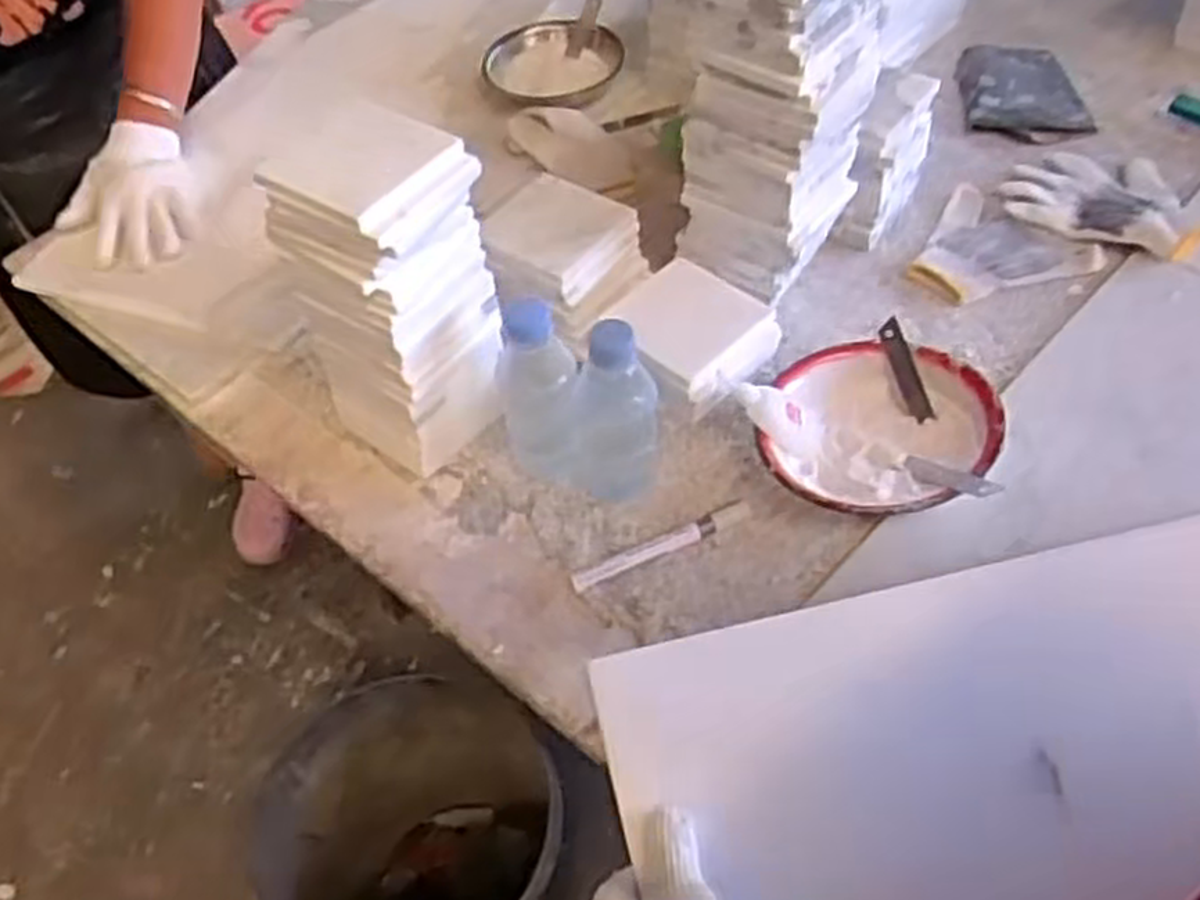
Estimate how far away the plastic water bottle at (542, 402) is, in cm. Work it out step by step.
Edges: (540, 299), (533, 476)
Actual size ≈ 13.3 cm
Size in the image = √((540 − 533)² + (476 − 299)²) = 177 px
Focal length ≈ 1100 px
Depth = focal length × actual size ÷ size in the image = 1100 × 13.3 ÷ 177 = 82.7 cm
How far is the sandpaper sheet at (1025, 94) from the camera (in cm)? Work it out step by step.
Edges: (963, 51), (1095, 131)
Actual size ≈ 15.8 cm
Size in the image = √((1095 − 963)² + (131 − 51)²) = 154 px
Depth = focal length × actual size ÷ size in the image = 1100 × 15.8 ÷ 154 = 112.9 cm
